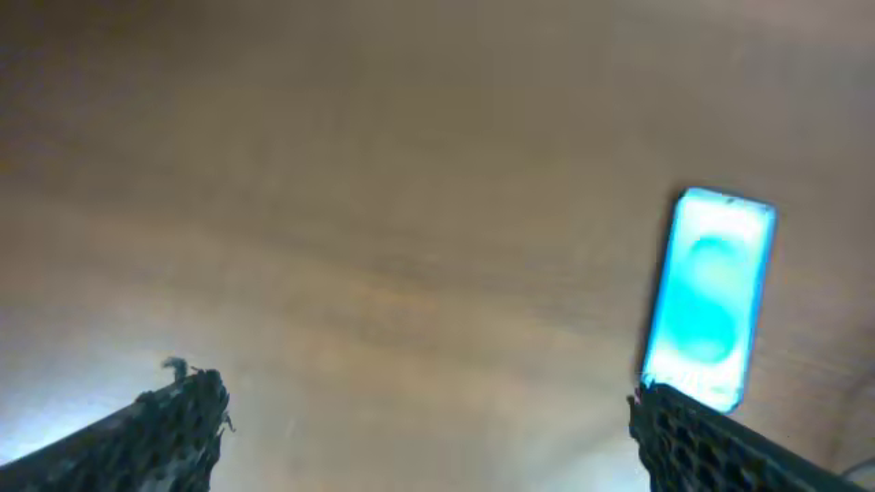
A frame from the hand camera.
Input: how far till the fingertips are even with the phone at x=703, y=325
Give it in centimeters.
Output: The phone at x=703, y=325: 21.4 centimeters.
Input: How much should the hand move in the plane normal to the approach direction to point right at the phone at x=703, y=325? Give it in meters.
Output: You'd move 0.209 meters right and 0.136 meters down.
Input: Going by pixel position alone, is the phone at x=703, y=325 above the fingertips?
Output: Yes.
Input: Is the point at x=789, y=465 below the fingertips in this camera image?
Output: Yes.
